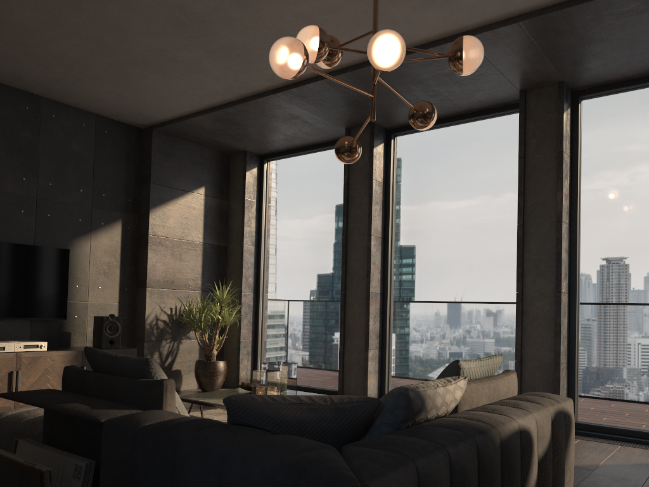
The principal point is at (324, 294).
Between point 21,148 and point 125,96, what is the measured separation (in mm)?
1113

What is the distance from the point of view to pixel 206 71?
4895 mm

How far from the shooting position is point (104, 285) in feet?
20.1

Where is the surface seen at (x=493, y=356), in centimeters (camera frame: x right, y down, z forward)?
(87, 32, 289)

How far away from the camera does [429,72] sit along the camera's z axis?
15.4 ft

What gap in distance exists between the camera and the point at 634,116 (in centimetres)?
470

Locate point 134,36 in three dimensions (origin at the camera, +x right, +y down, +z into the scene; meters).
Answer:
(-1.46, -1.98, 4.30)

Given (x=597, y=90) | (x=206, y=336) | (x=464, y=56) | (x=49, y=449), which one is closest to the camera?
(x=49, y=449)

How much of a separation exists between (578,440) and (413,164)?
314cm

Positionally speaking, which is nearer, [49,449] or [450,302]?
[49,449]

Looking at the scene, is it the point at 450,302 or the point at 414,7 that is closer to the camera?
the point at 414,7

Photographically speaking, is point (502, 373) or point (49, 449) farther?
point (502, 373)

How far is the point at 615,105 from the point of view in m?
4.79

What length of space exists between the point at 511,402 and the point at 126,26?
12.4 ft

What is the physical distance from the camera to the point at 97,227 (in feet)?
19.9

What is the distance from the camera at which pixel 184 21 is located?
4.05 meters

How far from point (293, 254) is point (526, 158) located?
3028 mm

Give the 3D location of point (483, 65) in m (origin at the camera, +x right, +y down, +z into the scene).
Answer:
(1.28, -1.85, 4.52)

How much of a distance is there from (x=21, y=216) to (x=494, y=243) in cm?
458

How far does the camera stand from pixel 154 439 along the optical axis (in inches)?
70.4

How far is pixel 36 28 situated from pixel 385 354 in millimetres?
4273

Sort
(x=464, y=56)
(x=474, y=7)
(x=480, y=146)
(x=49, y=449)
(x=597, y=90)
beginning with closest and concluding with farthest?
(x=49, y=449), (x=464, y=56), (x=474, y=7), (x=597, y=90), (x=480, y=146)

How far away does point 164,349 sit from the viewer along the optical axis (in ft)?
21.4
